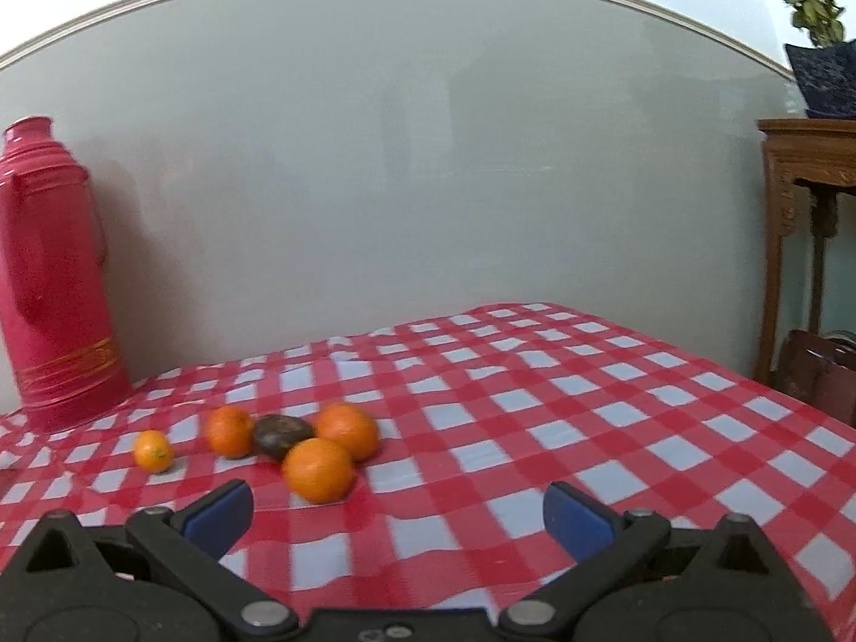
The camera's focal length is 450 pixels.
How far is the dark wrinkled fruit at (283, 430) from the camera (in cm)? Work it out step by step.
True span ≈ 3.7 cm
Edge pixels: (257, 450), (299, 418)
Apparent span = √((299 − 257)² + (450 − 418)²) = 53 px
Depth = focal length × true span ÷ apparent span = 450 × 3.7 ÷ 53 = 31.4 cm
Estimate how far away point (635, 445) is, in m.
0.261
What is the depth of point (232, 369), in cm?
51.1
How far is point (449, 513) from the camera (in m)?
0.233
